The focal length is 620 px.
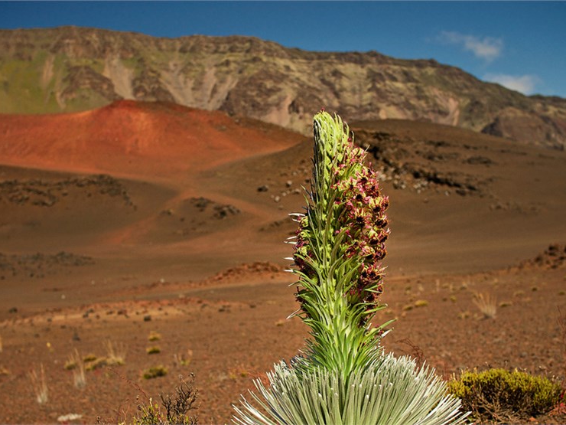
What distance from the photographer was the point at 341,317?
7.96ft

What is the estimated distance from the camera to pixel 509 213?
4334cm

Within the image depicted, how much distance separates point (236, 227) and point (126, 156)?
3009 cm

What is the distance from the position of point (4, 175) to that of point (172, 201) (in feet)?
60.7

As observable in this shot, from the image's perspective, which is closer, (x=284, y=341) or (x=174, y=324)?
(x=284, y=341)

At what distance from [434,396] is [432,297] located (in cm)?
1634

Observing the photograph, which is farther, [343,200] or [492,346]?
[492,346]

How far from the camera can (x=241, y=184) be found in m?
56.5

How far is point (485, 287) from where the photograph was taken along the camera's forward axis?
19.5 meters

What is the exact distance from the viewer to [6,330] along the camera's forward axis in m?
19.1

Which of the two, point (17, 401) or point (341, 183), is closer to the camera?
point (341, 183)

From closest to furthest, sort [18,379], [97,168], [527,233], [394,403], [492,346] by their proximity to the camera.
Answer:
[394,403] → [492,346] → [18,379] → [527,233] → [97,168]

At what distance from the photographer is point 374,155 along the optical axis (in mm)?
52594

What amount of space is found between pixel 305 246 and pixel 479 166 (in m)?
55.3

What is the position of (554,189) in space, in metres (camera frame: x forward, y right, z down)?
(49.11, 21.74, -1.84)

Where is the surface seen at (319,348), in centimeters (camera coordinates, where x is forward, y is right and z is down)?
(249, 15, 55)

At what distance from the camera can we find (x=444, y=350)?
889 centimetres

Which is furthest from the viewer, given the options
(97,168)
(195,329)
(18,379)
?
(97,168)

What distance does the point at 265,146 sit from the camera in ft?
245

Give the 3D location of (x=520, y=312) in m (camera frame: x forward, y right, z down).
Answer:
(12.92, 5.01, 2.10)

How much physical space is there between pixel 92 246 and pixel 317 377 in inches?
1734

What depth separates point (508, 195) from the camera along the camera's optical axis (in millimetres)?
47537

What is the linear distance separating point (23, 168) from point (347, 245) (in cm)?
6503
